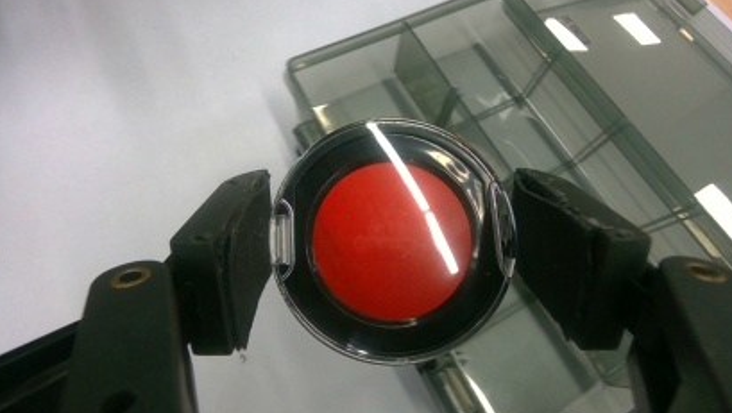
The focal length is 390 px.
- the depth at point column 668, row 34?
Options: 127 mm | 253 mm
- 253 mm
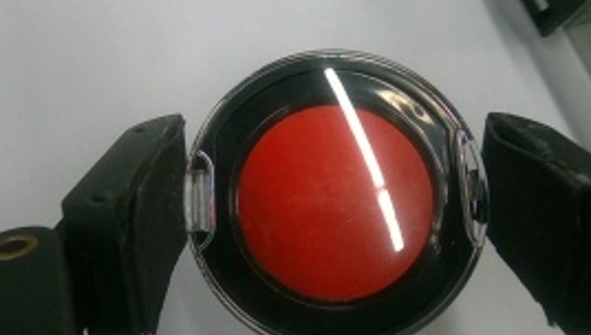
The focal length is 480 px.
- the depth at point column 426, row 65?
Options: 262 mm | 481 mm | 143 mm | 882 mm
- 143 mm
